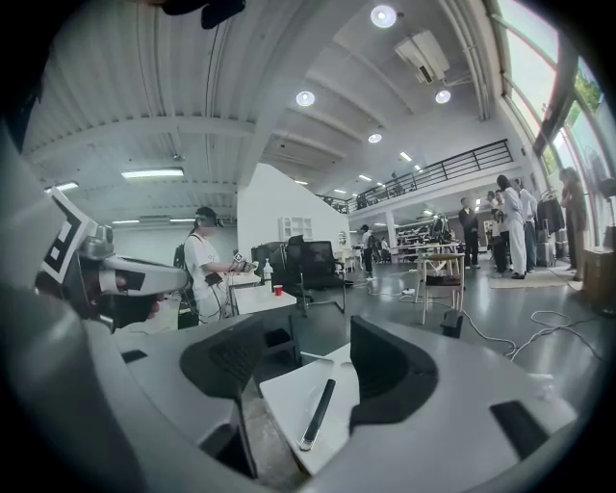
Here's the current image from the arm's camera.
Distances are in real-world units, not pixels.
**Distance from point (x=343, y=128) to point (x=313, y=257)? Reply in plain English.**
6.26 m

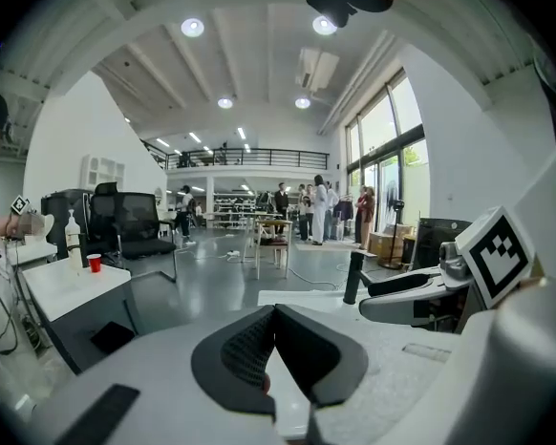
**Distance from point (x=214, y=212) to point (x=174, y=297)? Reply in plain English.**
5.14 m

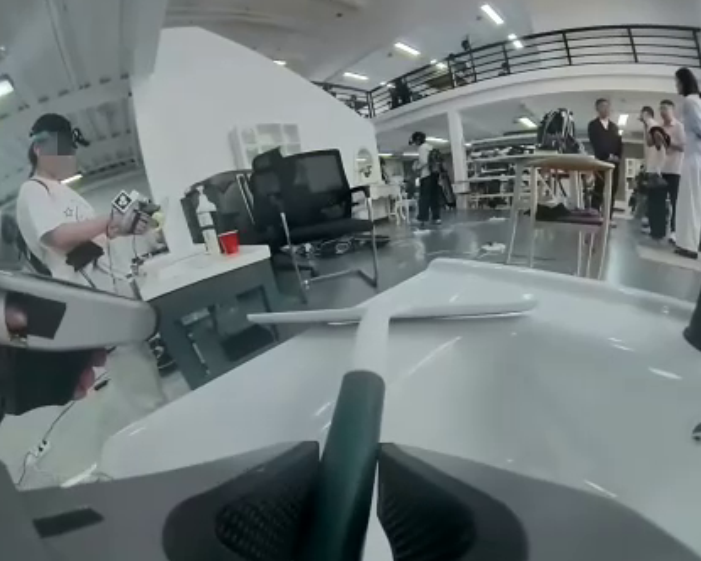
**Distance from point (x=358, y=164) to point (x=289, y=117)? Reply in plain English.**
1.57 m

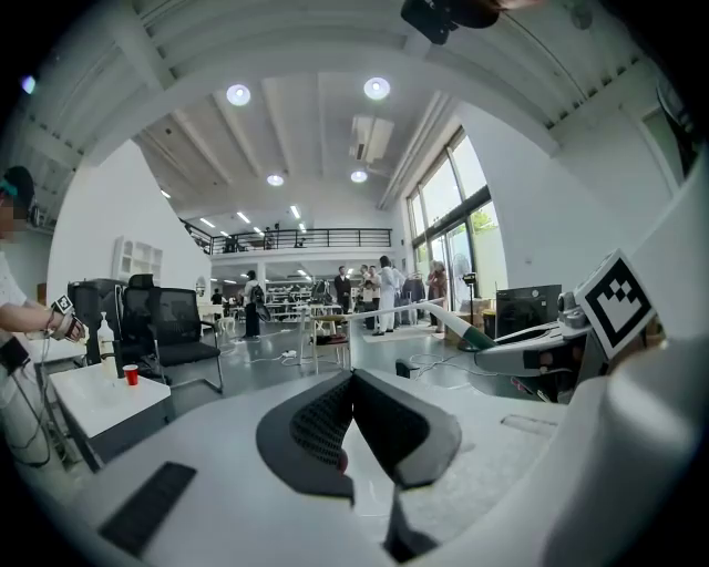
**Distance from point (x=301, y=284) to point (x=435, y=289)? Reply in plain English.**
4.68 m

